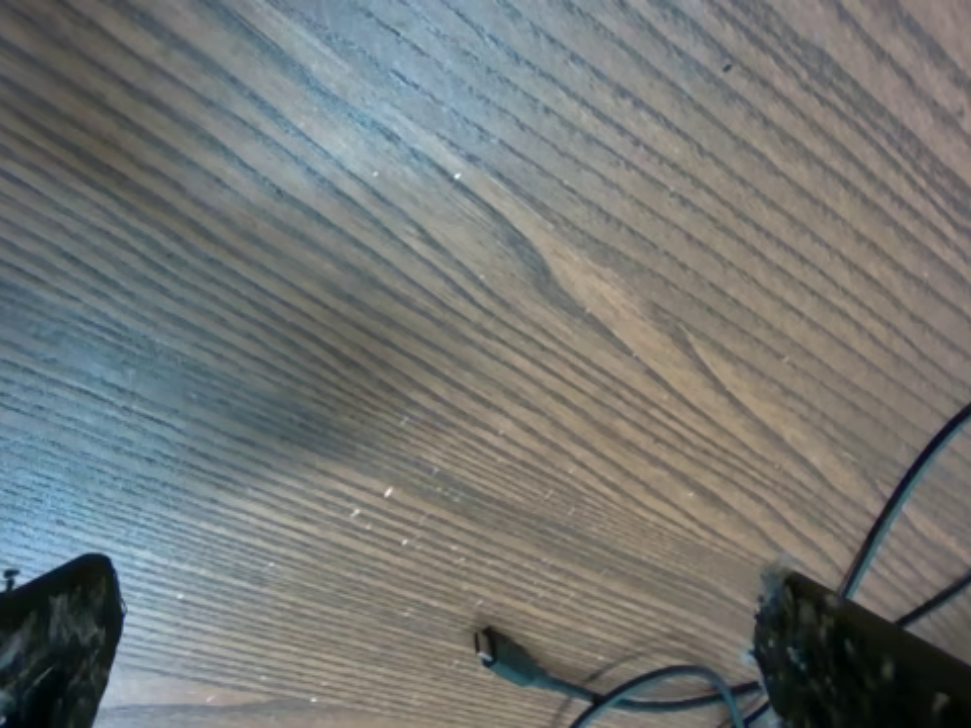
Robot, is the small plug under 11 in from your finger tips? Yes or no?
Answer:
Yes
